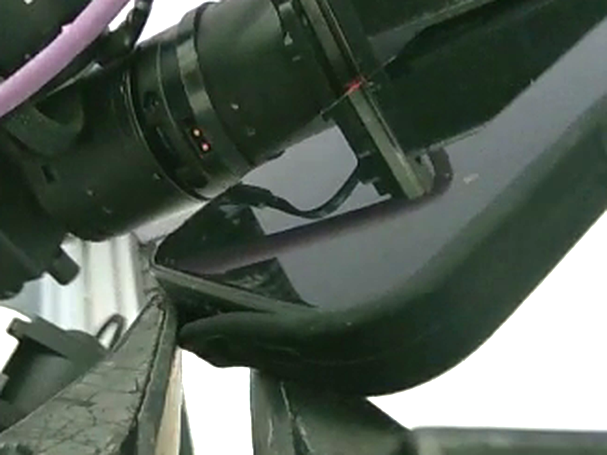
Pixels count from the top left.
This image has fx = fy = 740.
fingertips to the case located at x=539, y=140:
3 inches
